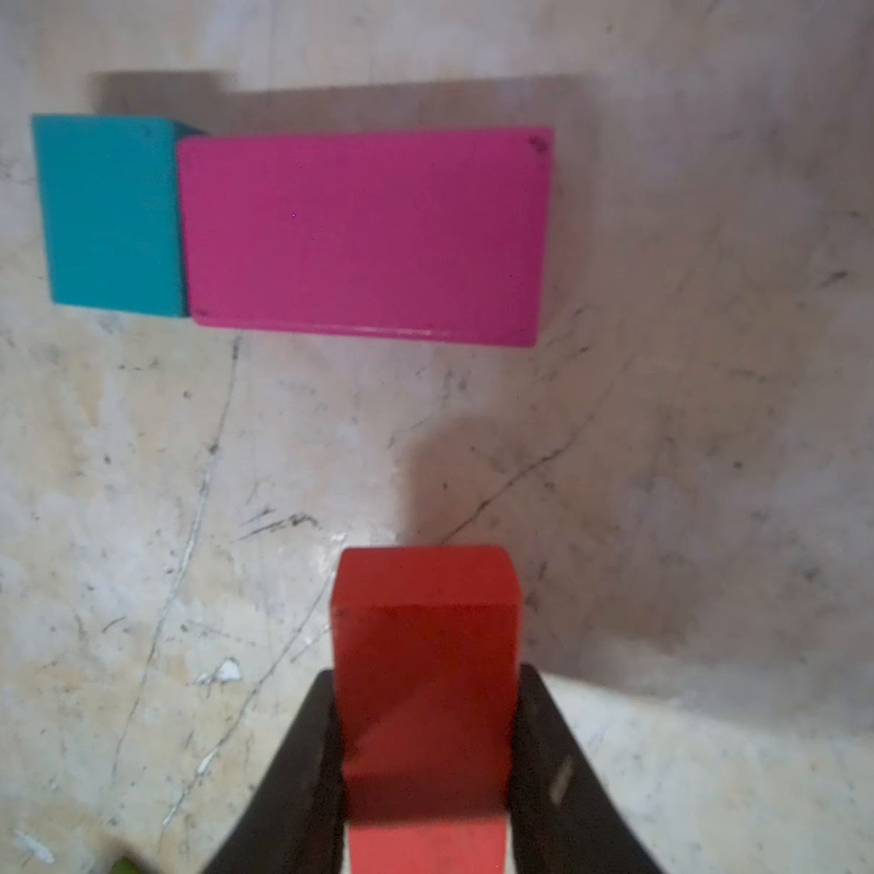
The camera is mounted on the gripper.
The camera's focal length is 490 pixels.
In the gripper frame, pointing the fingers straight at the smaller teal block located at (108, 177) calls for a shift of 57 mm left and 87 mm up.
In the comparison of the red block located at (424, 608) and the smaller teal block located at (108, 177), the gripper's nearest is the red block.
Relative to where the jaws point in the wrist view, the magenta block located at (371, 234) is 79 mm up.
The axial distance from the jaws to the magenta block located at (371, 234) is 22 mm.
